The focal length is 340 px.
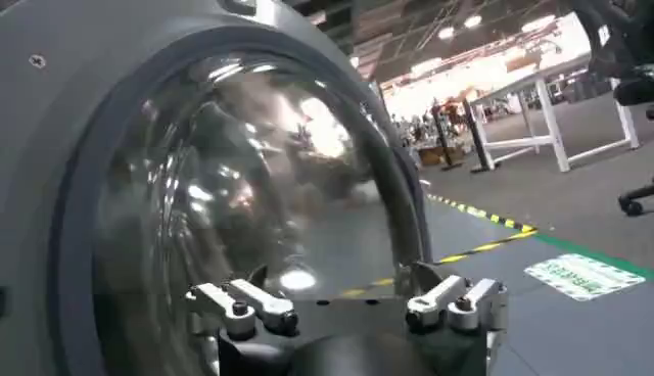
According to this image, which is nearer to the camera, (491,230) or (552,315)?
(552,315)

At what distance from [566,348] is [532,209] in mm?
1351

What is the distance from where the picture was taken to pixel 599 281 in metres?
1.045

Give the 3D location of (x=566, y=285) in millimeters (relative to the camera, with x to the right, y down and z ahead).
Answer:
(778, 304, 1091)

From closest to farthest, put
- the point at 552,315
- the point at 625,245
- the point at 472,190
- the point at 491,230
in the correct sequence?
the point at 552,315 → the point at 625,245 → the point at 491,230 → the point at 472,190

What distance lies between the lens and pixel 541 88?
2462mm

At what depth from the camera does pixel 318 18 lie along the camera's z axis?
5997 mm

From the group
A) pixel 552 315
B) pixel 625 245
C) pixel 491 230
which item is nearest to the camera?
pixel 552 315

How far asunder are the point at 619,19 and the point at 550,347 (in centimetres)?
114.3

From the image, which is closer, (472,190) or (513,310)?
(513,310)

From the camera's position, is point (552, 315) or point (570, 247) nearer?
point (552, 315)

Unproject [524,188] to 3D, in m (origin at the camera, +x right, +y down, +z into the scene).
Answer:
(1.504, -0.030, 2.564)

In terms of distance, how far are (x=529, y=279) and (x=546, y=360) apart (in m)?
0.460

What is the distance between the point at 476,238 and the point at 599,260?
69.3cm

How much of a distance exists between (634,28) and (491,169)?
290.2 cm

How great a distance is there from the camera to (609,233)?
4.441ft

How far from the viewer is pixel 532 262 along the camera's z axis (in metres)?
1.340

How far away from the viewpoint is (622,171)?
6.918 feet

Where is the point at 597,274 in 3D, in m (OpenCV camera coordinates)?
(0.874, 0.266, 1.085)

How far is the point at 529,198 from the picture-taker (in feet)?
7.371

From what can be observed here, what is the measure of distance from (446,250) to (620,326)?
1019 mm

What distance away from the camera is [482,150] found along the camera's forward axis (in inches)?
151.16

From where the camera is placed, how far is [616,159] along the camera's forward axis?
7.860ft
